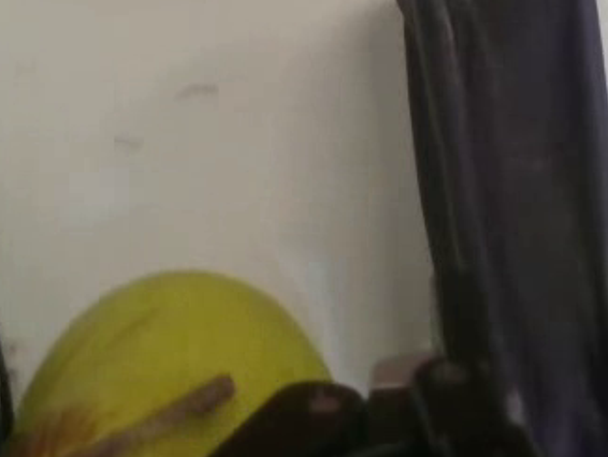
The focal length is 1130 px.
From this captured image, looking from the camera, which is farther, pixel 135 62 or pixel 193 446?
pixel 135 62

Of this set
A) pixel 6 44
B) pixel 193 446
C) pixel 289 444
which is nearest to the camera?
pixel 289 444

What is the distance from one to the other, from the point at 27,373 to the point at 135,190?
0.058m

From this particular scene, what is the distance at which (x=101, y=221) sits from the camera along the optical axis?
1.056 ft

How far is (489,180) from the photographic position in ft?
0.605

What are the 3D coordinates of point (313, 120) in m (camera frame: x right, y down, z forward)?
(0.003, -0.030, 0.315)

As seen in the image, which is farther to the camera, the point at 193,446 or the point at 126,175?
the point at 126,175

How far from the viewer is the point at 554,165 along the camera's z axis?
0.186 metres

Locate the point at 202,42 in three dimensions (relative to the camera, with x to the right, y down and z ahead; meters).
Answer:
(-0.029, -0.054, 0.324)

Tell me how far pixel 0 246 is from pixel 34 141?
31 millimetres

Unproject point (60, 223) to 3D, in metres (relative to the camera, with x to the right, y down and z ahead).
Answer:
(-0.069, -0.002, 0.324)

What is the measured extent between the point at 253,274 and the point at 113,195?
0.154 ft

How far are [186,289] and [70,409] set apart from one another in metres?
0.044

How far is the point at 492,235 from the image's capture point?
0.182 meters

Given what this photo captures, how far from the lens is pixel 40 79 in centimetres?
33.1

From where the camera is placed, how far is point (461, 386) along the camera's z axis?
0.135 meters

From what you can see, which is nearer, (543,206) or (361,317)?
(543,206)

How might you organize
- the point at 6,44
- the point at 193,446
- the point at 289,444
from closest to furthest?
1. the point at 289,444
2. the point at 193,446
3. the point at 6,44

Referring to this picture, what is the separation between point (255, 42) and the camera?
1.054 feet

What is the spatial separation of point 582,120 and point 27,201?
0.187m

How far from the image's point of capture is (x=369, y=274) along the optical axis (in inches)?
12.08

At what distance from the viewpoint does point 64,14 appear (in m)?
0.332

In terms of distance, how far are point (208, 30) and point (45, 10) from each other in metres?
0.050
